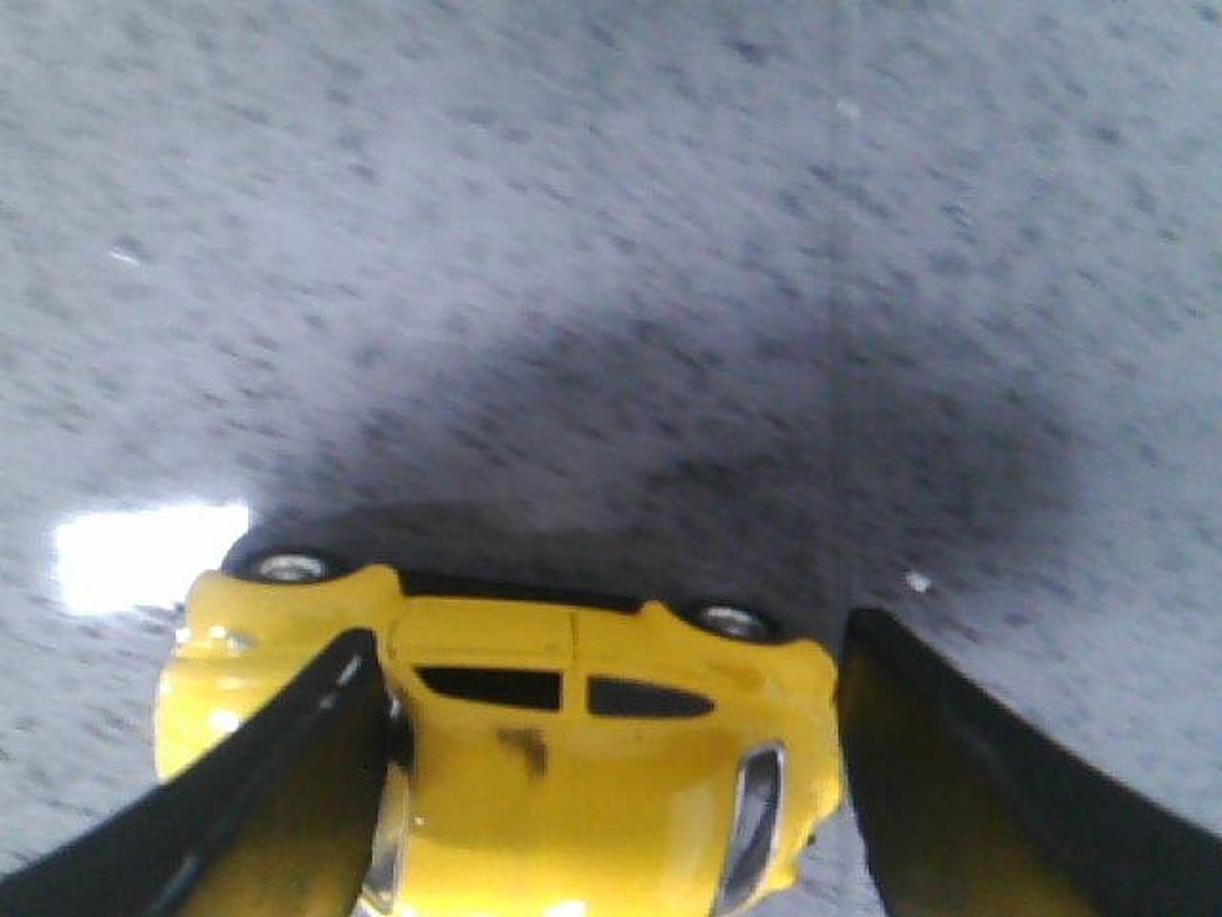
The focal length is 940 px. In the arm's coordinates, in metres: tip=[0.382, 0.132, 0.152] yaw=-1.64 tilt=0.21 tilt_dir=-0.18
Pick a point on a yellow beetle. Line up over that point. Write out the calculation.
Yellow beetle: at (617, 755)
Spot straight below the gripper: (629, 691)
Gap right in the picture ≈ -0.002 m
Gap up in the picture ≈ -0.005 m
Picture right, in the arm's axes = (cos(yaw), sin(yaw)) = (cos(-1.64), sin(-1.64)) = (-0.069, -0.998)
Picture up, in the arm's axes = (-sin(yaw), cos(yaw)) = (0.998, -0.069)
Move = gap right × picture right + gap up × picture up = -0.002 × (-0.069, -0.998) + (-0.005) × (0.998, -0.069) = (-0.005, 0.002) m
Goal = tip + move = (0.382, 0.132) + (-0.005, 0.002) = (0.377, 0.134) m
Distance to move = √((-0.005)² + 0.002²) = 0.005 m
Lined up before the move (within 0.02 m)? 0.005 < 0.02, so yes
